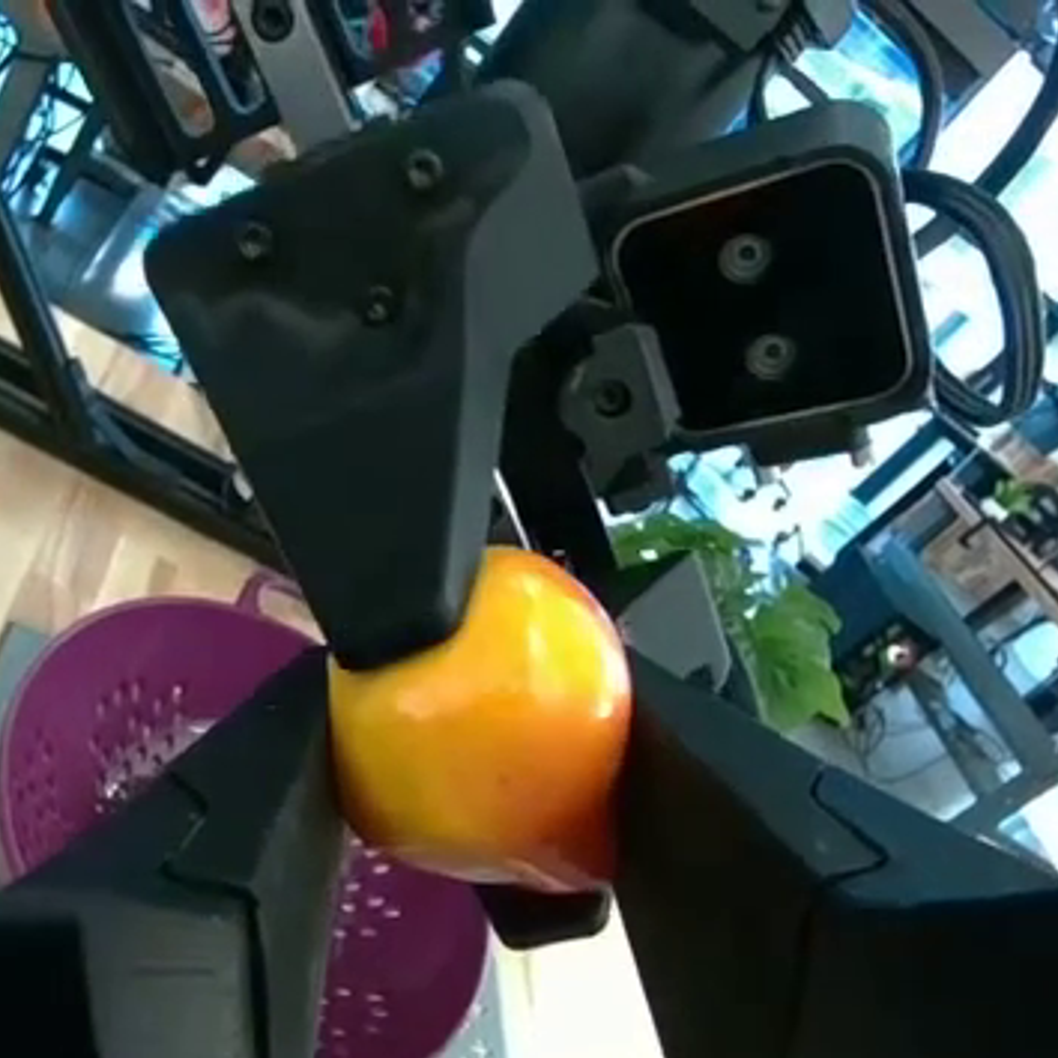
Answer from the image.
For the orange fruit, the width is 0.027 m.
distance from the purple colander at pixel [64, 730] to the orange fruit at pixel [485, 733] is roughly 0.207 m
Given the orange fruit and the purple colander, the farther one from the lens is the purple colander.
